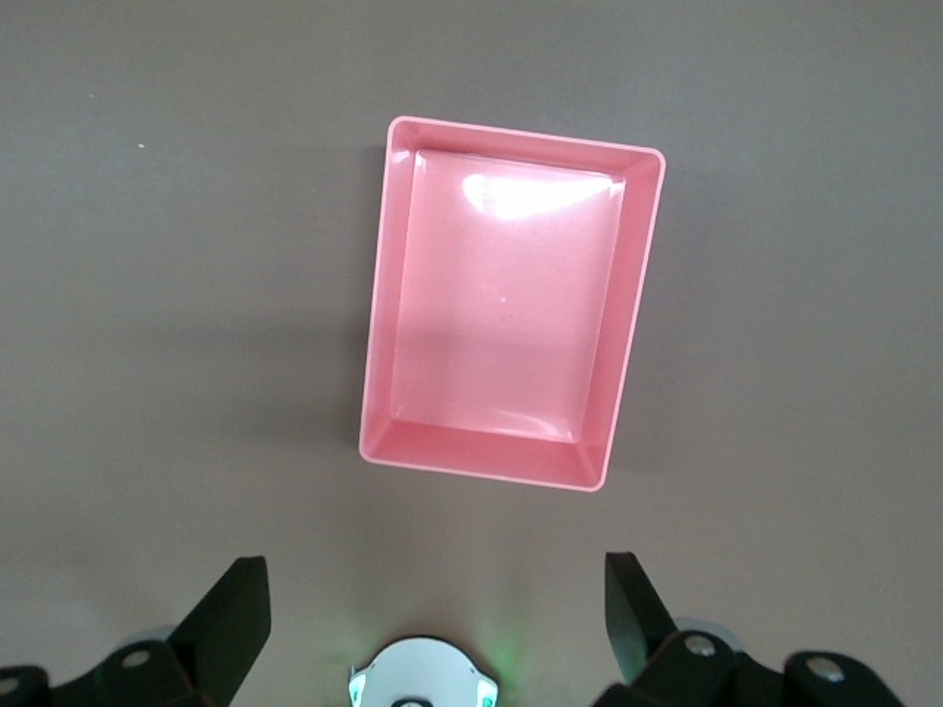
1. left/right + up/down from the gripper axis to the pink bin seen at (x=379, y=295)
7.5 centimeters to the left, 7.3 centimeters up.
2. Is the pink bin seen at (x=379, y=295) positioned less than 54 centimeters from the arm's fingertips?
Yes.
